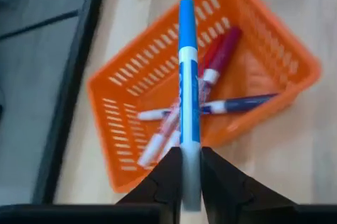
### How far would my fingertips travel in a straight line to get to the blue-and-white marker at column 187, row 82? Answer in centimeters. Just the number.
3.7

